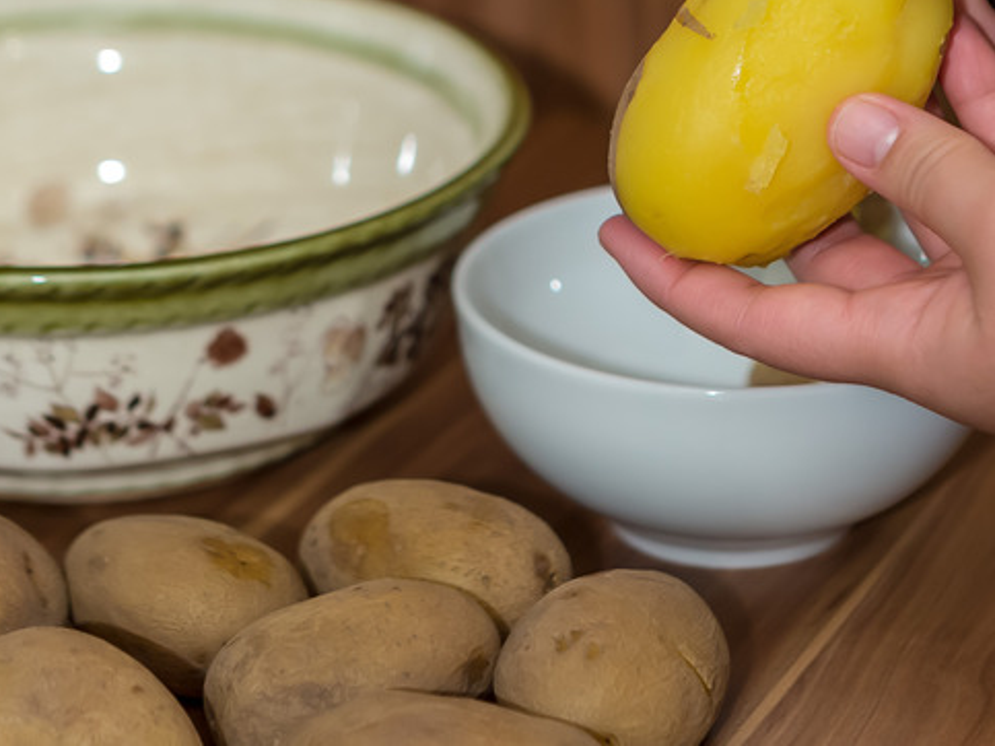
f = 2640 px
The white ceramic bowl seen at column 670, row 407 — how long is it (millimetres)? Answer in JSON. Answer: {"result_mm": 122}
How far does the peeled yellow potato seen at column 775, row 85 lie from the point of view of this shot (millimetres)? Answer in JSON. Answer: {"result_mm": 612}
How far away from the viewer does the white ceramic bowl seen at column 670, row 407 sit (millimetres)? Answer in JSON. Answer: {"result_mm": 652}
